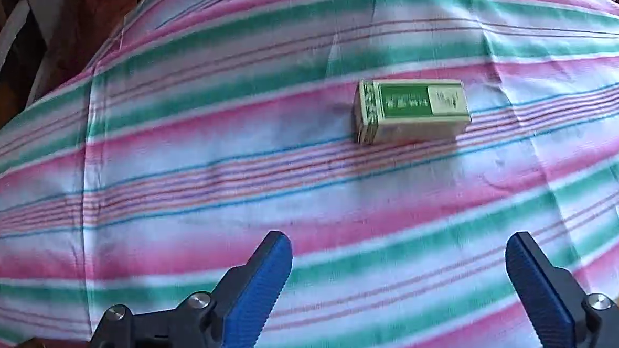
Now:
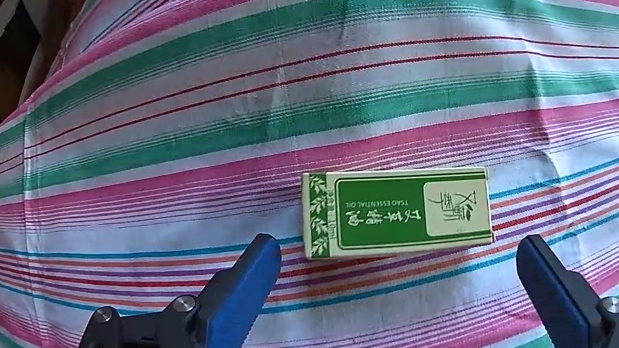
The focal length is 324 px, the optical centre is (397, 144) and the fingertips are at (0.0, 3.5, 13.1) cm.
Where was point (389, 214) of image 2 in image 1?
[410, 101]
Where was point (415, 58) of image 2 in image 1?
[414, 30]
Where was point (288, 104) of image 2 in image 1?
[340, 55]
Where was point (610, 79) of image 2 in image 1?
[545, 48]
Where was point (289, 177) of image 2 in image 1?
[341, 98]
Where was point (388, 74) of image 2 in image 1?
[399, 38]
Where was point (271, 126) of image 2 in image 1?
[329, 68]
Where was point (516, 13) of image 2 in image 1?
[473, 6]
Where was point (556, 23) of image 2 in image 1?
[501, 13]
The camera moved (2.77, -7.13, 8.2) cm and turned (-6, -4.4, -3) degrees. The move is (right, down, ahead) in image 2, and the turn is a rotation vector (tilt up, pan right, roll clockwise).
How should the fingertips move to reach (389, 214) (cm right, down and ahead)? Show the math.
In image 1: (410, 101)
Lens distortion: small
With the camera's turn undone = (410, 101) rotated by (6, 4.4, 3) degrees = (439, 67)
Shift in y = 67 - 214 = -147 px
Pixels from centre = 67 - 144 = -77 px
Depth = (focal length × move down - pixels from centre × move ahead) / shift = (324 × (-7.13) - (-77) × 8.2) / (-147) = (-2310.12 - (-631.4)) / (-147) = -1678.72 / (-147) = 11.4 cm
Right of the camera = (x - centre x) × depth / focal length = (389 - 397) × 11.4 / 324 = -0.3 cm
Down from the camera = (y - centre y) × depth / focal length = (214 - 144) × 11.4 / 324 = 2.5 cm
From the fingertips = (right, down, depth) - fingertips = (-0.3, 2.5, 11.4) - (0.0, 3.5, 13.1) = (-0.3, -1.0, -1.7) cm
Would closing now pinch that exact spot? maybe
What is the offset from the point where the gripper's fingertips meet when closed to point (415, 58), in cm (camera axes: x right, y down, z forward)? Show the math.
In image 1: (414, 30)
Lens distortion: too large to triangulate
Depth ≈ 14.0 cm
Right of the camera = (x - centre x) × depth / focal length = (415 - 397) × 14.0 / 324 = 0.8 cm
Down from the camera = (y - centre y) × depth / focal length = (58 - 144) × 14.0 / 324 = -3.7 cm
From the fingertips = (right, down, depth) - fingertips = (0.8, -3.7, 14.0) - (0.0, 3.5, 13.1) = (0.8, -7.2, 0.9) cm
Would closing now pinch that exact spot? no
